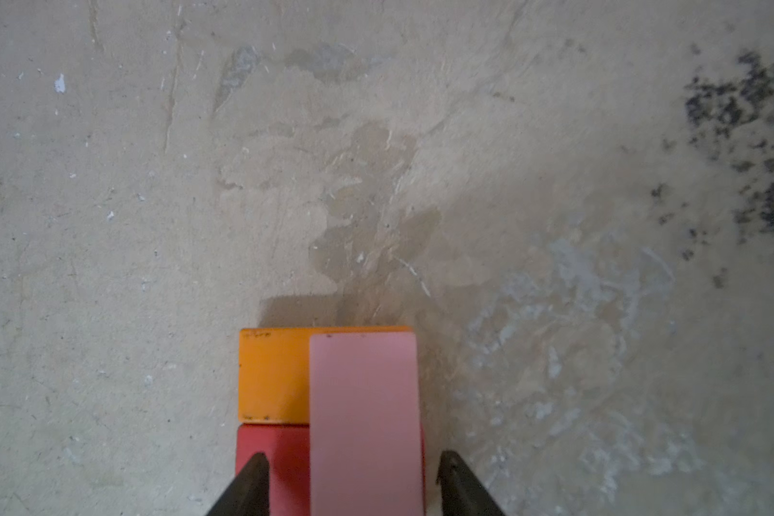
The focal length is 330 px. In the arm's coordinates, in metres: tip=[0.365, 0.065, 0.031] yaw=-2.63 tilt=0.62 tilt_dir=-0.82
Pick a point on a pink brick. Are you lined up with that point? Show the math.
Pink brick: at (363, 425)
Where the gripper would land, going straight down: (348, 473)
Error right in the picture ≈ 0.005 m
Error up in the picture ≈ 0.015 m
Picture right, in the arm's axes = (cos(yaw), sin(yaw)) = (cos(-2.63), sin(-2.63)) = (-0.872, -0.490)
Picture up, in the arm's axes = (-sin(yaw), cos(yaw)) = (0.490, -0.872)
Move = error right · picture right + error up · picture up = 0.005 · (-0.872, -0.490) + 0.015 · (0.490, -0.872) = (0.003, -0.016) m
Goal = tip + move = (0.365, 0.065) + (0.003, -0.016) = (0.368, 0.049) m
Length of the move = √(0.003² + (-0.016)²) = 0.016 m
Lined up (within 0.02 m)? 0.016 < 0.02, so yes
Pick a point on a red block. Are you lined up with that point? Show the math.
Red block: at (286, 476)
Where the gripper would land, going straight down: (348, 473)
Error right in the picture ≈ -0.021 m
Error up in the picture ≈ -0.004 m
Picture right, in the arm's axes = (cos(yaw), sin(yaw)) = (cos(-2.63), sin(-2.63)) = (-0.872, -0.490)
Picture up, in the arm's axes = (-sin(yaw), cos(yaw)) = (0.490, -0.872)
Move = error right · picture right + error up · picture up = -0.021 · (-0.872, -0.490) + (-0.004) · (0.490, -0.872) = (0.016, 0.014) m
Goal = tip + move = (0.365, 0.065) + (0.016, 0.014) = (0.381, 0.079) m
Length of the move = √(0.016² + 0.014²) = 0.021 m
Lined up (within 0.02 m)? 0.021 ≥ 0.02, so no
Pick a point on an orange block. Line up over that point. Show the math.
Orange block: at (274, 372)
Where the gripper would land, going straight down: (348, 473)
Error right in the picture ≈ -0.026 m
Error up in the picture ≈ 0.026 m
Picture right, in the arm's axes = (cos(yaw), sin(yaw)) = (cos(-2.63), sin(-2.63)) = (-0.872, -0.490)
Picture up, in the arm's axes = (-sin(yaw), cos(yaw)) = (0.490, -0.872)
Move = error right · picture right + error up · picture up = -0.026 · (-0.872, -0.490) + 0.026 · (0.490, -0.872) = (0.035, -0.010) m
Goal = tip + move = (0.365, 0.065) + (0.035, -0.010) = (0.400, 0.055) m
Length of the move = √(0.035² + (-0.010)²) = 0.036 m
Lined up before the move (within 0.02 m)? 0.036 ≥ 0.02, so no
